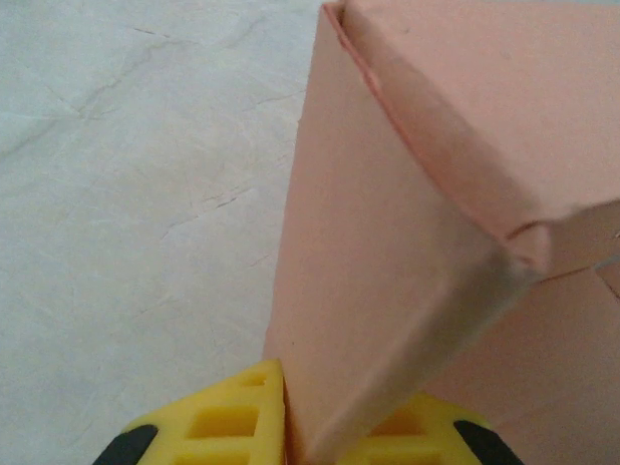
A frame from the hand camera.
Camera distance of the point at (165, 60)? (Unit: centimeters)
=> approx. 18.9 cm
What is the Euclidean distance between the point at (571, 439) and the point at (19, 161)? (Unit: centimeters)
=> approx. 21.5 cm
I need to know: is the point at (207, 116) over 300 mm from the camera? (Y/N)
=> N
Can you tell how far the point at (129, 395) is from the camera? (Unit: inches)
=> approx. 4.2 in
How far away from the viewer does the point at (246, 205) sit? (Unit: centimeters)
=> approx. 15.1 cm
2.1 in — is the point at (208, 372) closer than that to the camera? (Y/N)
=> N
